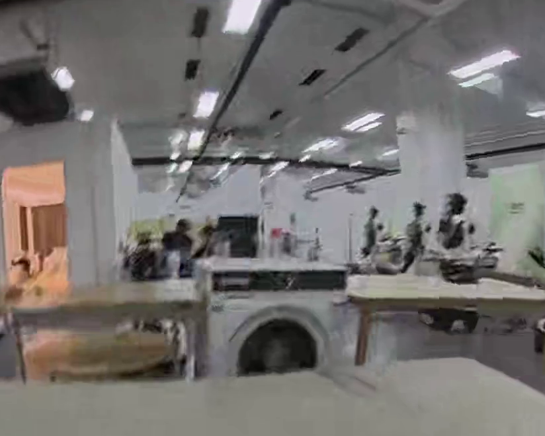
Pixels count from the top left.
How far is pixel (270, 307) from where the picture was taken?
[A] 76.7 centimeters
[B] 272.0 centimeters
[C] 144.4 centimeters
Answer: C
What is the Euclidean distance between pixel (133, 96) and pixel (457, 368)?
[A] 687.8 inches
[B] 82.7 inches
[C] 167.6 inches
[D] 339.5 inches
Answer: D
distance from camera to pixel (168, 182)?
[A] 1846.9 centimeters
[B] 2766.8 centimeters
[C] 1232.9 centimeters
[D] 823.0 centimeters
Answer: D
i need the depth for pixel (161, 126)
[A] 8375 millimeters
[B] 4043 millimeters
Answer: A
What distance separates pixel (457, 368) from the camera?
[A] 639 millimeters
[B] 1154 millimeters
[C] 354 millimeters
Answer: B
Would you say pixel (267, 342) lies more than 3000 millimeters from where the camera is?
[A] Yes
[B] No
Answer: B
